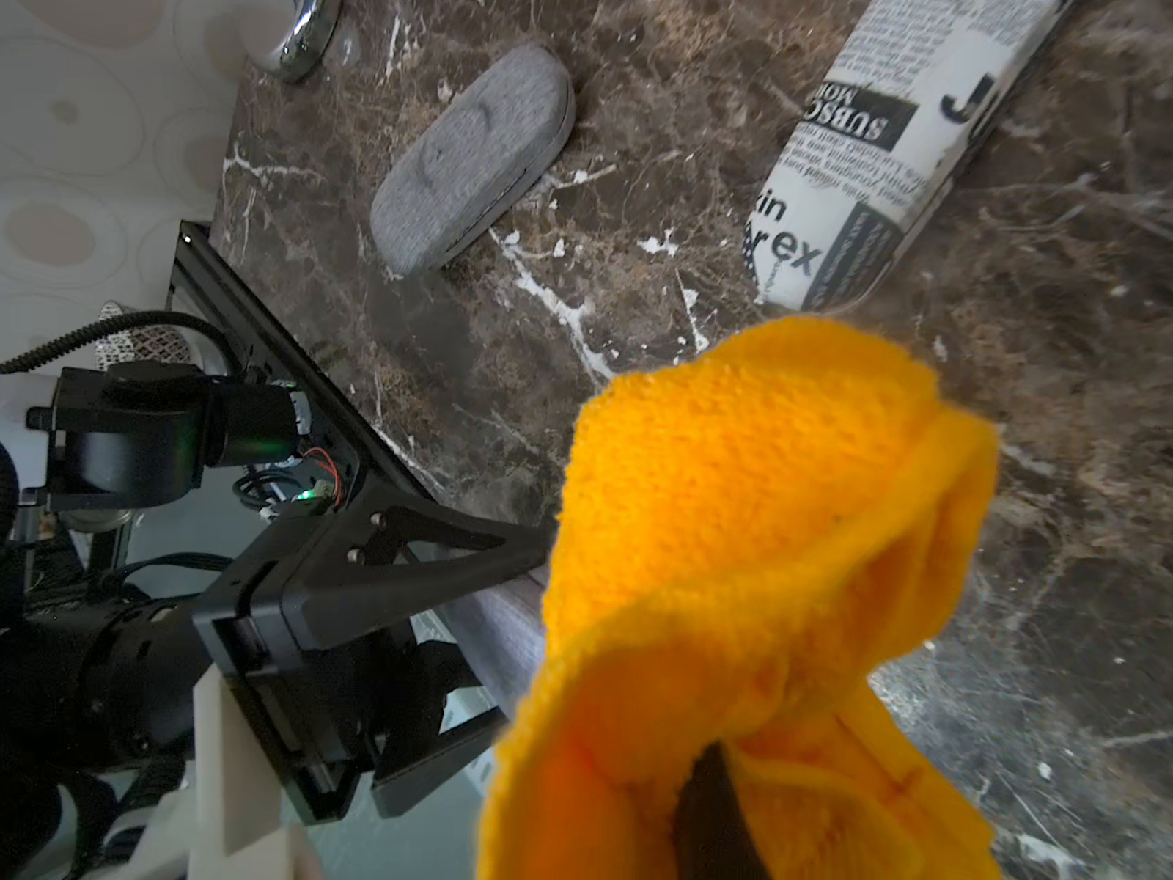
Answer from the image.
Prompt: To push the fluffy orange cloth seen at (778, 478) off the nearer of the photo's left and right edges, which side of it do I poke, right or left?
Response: left

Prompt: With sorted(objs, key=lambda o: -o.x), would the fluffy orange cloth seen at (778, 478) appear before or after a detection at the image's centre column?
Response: before

